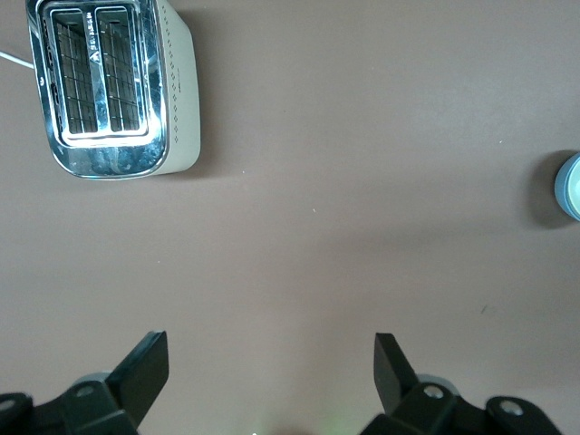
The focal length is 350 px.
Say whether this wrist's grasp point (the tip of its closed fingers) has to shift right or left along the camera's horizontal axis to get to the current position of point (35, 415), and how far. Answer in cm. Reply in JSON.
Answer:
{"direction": "left", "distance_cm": 6.4}

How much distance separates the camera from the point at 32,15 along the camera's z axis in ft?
1.37

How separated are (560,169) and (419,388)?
2.180 feet

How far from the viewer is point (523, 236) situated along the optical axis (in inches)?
24.60

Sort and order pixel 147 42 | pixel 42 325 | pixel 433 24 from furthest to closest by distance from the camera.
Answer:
pixel 42 325 > pixel 433 24 > pixel 147 42

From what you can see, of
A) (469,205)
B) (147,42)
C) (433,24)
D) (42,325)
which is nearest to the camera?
(147,42)

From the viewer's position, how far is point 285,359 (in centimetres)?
67.0

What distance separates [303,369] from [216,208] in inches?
13.70

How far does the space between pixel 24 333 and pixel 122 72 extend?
0.54m

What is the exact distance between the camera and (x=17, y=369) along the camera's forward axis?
676 mm

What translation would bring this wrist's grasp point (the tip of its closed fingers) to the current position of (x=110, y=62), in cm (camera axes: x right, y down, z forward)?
(-22.0, -26.2, 27.4)

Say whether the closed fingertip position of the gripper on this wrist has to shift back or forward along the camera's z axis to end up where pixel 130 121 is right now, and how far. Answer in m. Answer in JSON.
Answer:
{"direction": "forward", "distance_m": 0.299}

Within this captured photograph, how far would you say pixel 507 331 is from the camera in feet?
2.16

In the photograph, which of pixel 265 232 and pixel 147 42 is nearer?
pixel 147 42

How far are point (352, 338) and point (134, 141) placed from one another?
1.639 ft

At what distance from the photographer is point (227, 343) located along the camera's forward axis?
2.183 ft

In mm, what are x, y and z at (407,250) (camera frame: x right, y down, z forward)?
(206, 52, 631)

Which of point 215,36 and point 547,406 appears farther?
point 547,406

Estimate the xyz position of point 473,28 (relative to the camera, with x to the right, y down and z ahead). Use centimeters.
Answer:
(29.3, -31.3, 56.4)

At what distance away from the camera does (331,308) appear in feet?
2.14

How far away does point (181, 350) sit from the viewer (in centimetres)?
66.8

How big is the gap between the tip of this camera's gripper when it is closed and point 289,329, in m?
0.52

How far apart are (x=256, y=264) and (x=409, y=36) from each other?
1.511 feet

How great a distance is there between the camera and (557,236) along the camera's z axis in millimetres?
625

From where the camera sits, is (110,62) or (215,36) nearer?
(110,62)

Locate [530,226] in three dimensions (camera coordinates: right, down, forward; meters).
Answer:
(0.424, 0.008, 0.621)

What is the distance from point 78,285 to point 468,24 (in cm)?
81.5
